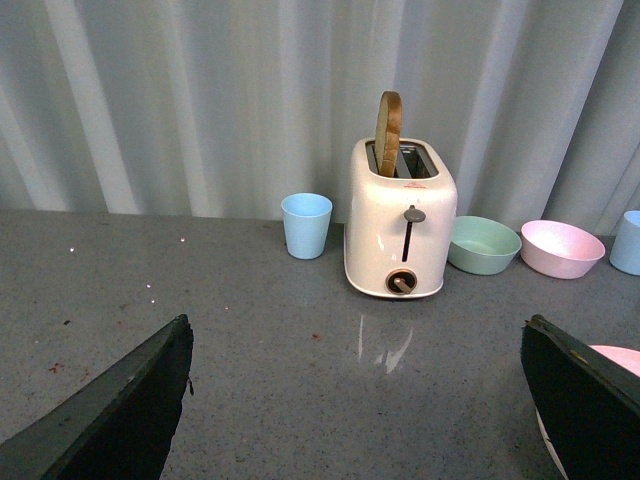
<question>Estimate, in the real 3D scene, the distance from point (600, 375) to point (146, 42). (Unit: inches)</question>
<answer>I'd say 27.3 inches.</answer>
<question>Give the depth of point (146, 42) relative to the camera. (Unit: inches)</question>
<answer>Point (146, 42) sits about 23.5 inches away.</answer>
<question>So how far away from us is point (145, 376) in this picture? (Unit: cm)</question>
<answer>Around 7.6 centimetres.</answer>
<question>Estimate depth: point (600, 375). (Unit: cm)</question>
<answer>Depth: 7.5 centimetres.</answer>
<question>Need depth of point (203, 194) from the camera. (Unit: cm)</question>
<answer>71.1 centimetres.</answer>
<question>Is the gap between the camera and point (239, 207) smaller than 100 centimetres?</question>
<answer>yes</answer>
